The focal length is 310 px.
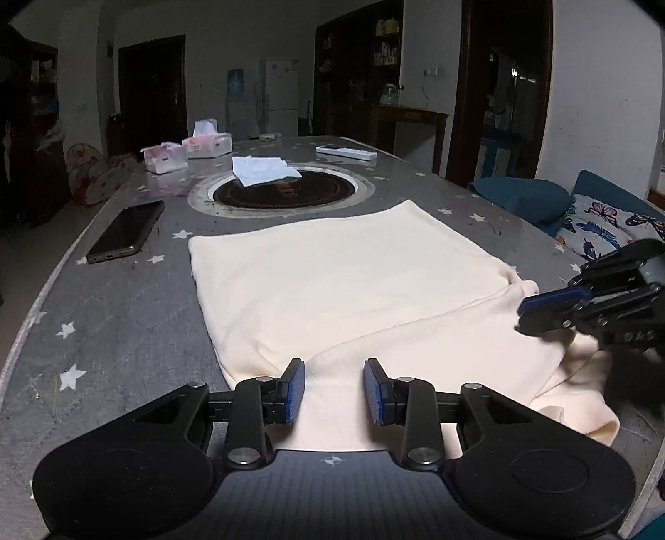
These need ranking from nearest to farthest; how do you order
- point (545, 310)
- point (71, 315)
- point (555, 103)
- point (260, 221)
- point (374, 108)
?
1. point (545, 310)
2. point (71, 315)
3. point (260, 221)
4. point (555, 103)
5. point (374, 108)

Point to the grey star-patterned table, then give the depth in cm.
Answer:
(116,315), 21.5 cm

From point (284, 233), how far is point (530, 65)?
4.166 m

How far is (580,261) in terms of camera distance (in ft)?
1.120

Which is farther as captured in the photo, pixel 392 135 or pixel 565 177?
pixel 392 135

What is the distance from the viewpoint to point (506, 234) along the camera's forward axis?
0.383 meters

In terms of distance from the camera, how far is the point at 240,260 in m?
0.273

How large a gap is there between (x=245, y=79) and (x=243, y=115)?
60.9 centimetres

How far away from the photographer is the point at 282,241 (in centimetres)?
30.5

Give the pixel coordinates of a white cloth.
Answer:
[262, 170]

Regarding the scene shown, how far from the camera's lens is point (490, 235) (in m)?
0.371

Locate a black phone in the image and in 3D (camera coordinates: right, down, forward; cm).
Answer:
[125,230], at (-27.4, -8.1, 33.2)

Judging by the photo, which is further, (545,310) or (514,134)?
(514,134)

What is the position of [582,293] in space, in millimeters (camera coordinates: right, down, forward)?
(173, 1, 164)

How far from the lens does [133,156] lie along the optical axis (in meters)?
2.645

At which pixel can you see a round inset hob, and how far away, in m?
(282, 192), 0.479 m

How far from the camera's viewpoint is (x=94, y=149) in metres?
2.641

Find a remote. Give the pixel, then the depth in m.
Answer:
(347,153), 0.699 m

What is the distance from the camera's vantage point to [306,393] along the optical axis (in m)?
0.153

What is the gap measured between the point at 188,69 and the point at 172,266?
4860 mm

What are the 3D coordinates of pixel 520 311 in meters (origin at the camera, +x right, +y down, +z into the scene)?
(0.145, 0.015, 0.210)

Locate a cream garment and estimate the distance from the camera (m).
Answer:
(353, 290), 0.247 m

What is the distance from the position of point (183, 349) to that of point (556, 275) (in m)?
0.389
